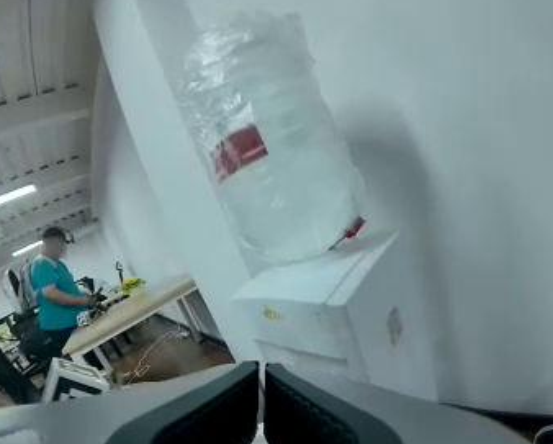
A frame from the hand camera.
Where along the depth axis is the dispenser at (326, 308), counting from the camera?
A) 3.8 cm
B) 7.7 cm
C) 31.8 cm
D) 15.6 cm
C)
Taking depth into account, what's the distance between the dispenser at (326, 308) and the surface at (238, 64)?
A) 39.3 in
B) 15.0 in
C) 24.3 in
B)
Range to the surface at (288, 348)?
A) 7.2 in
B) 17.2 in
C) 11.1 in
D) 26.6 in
B)
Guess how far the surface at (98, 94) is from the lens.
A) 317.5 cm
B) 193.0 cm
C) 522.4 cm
B)
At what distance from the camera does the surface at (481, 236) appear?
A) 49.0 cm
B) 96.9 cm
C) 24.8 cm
A)
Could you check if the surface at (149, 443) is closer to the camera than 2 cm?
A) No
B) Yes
A)
